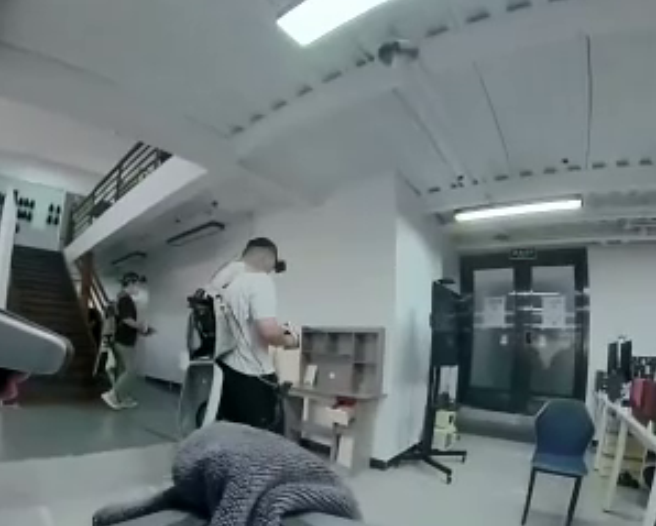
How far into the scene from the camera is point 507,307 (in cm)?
508.3

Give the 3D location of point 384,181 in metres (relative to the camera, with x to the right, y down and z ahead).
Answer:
(0.574, -0.826, 3.529)

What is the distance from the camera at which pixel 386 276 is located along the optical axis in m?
3.26

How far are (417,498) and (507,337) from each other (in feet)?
11.40

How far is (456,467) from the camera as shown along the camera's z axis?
116.97 inches

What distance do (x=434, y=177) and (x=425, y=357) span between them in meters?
1.98

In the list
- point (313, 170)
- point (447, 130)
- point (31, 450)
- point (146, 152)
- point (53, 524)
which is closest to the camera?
point (53, 524)

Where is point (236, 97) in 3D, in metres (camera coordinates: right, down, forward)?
(-0.635, -1.286, 2.463)

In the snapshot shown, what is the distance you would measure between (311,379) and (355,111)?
8.325ft

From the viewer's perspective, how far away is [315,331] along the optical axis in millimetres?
3452

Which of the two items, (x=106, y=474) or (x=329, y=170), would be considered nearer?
(x=106, y=474)

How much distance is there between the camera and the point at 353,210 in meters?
3.66

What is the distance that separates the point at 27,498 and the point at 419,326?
3838mm

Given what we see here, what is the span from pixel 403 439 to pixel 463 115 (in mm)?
3008

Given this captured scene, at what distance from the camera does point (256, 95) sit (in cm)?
247.0

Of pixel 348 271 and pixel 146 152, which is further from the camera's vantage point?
pixel 146 152

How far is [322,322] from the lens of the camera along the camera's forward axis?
11.495 ft

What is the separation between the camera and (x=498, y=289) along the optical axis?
5223 mm

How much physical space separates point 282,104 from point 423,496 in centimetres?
324.5

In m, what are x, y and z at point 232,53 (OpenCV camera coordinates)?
(-0.550, -1.400, 2.056)

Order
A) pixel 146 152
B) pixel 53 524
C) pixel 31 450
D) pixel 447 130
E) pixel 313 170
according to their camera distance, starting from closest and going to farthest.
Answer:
pixel 53 524, pixel 31 450, pixel 447 130, pixel 313 170, pixel 146 152

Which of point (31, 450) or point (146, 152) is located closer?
point (31, 450)

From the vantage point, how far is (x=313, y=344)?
11.372 feet
